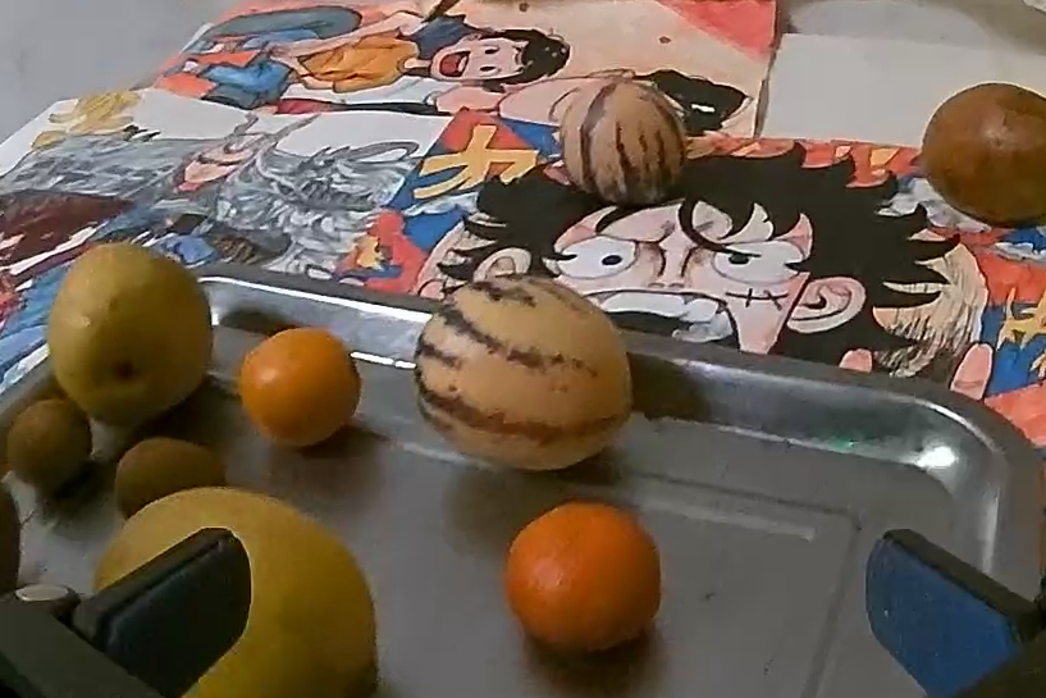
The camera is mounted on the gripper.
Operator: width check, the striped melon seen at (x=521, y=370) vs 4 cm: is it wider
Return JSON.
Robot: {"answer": true}
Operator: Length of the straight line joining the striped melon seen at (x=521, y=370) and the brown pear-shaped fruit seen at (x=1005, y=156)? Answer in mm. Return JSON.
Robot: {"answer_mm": 204}
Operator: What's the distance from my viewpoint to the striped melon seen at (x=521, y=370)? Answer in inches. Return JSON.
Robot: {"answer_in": 9}
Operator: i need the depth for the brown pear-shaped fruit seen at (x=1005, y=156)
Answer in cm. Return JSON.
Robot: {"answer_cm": 32}
